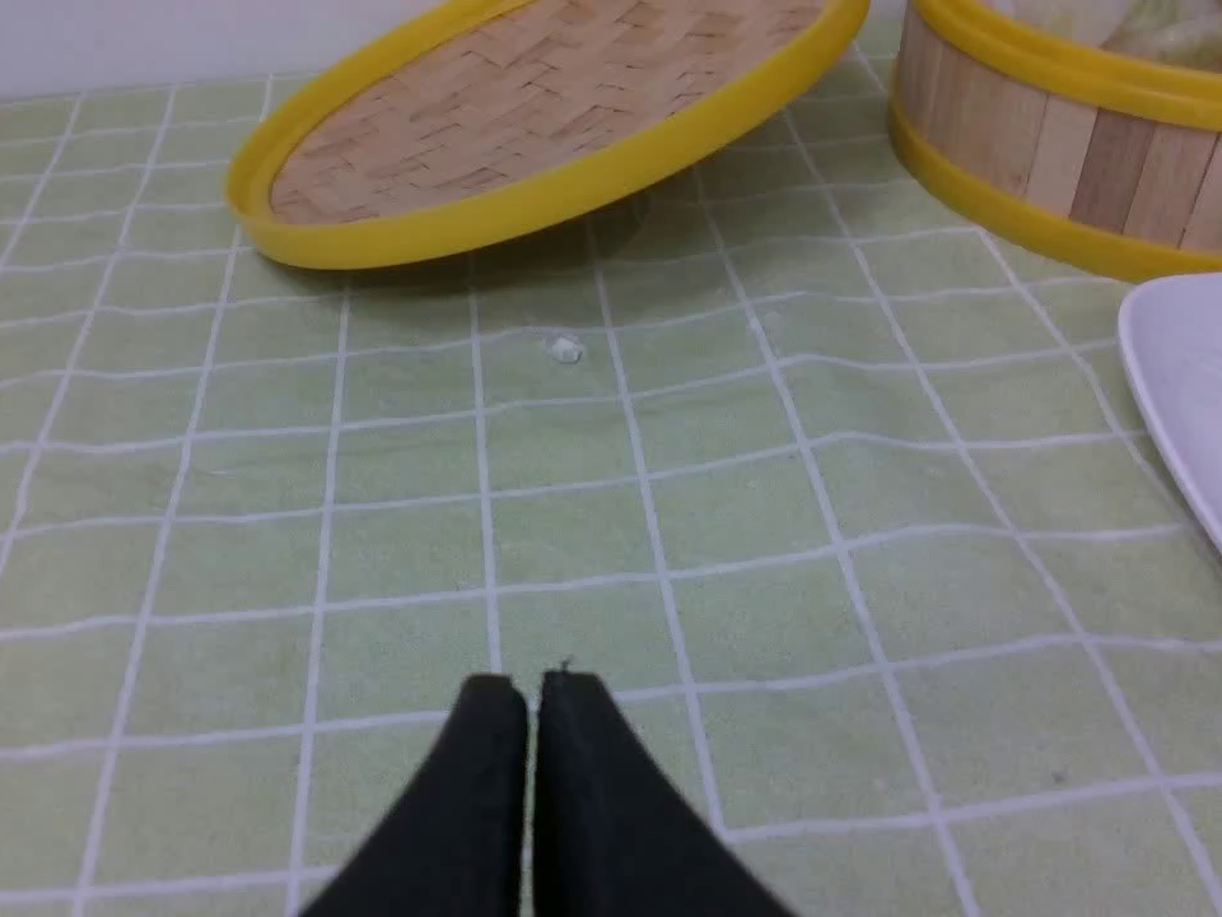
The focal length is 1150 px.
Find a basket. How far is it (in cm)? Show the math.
Location: (1132, 163)
Opposite edges: (1078, 266), (1132, 59)
Size in the image = sqrt((1132 - 1078)^2 + (266 - 59)^2) = 214 px
Physical size: about 7.1 cm
Depth = focal length * physical size / size in the image = 1150 * 7.1 / 214 = 38.2 cm
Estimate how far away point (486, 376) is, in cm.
38.7
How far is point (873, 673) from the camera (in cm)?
28.4
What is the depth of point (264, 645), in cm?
30.6
